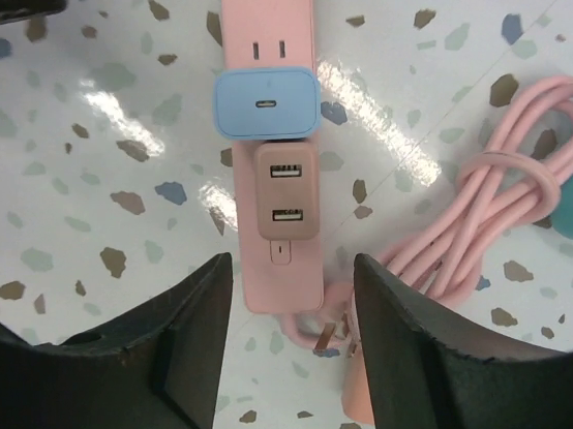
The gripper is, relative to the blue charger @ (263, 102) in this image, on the right.
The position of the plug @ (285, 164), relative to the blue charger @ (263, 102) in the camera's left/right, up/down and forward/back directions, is 0.9 centimetres right, 2.4 centimetres down and 0.2 centimetres forward.
